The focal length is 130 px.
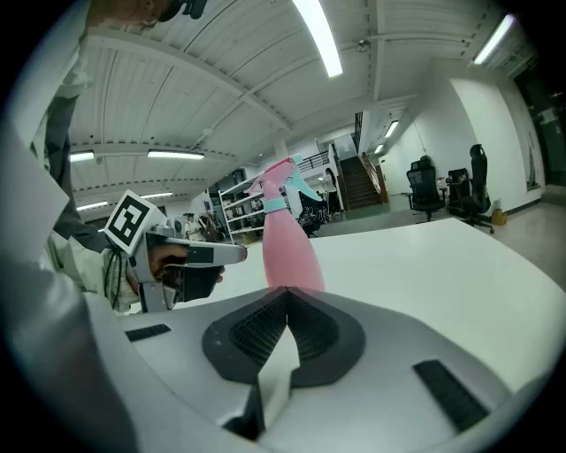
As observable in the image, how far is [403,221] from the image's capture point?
2326mm

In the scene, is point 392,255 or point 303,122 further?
point 303,122

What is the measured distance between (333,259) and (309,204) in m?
2.63

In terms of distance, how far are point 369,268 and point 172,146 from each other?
3421 mm

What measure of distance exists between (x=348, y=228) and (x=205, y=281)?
10.659ft

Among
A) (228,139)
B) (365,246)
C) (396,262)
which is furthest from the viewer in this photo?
(228,139)

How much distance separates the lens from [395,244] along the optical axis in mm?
275

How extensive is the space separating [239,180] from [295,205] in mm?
2584

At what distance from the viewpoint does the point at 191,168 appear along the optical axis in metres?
3.15

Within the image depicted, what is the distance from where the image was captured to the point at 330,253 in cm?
35.2

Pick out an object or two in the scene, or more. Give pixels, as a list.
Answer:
- bottle (287, 243)

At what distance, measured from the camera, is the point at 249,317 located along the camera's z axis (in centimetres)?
6.5

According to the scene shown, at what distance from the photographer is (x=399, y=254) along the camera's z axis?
0.23 meters

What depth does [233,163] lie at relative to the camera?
11.804 ft

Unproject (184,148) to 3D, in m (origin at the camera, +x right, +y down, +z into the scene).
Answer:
(-2.152, -1.588, 2.221)

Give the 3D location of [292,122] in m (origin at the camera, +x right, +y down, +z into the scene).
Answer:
(0.156, -2.363, 2.716)

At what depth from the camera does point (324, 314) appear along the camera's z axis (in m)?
0.07

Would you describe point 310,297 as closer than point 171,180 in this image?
Yes
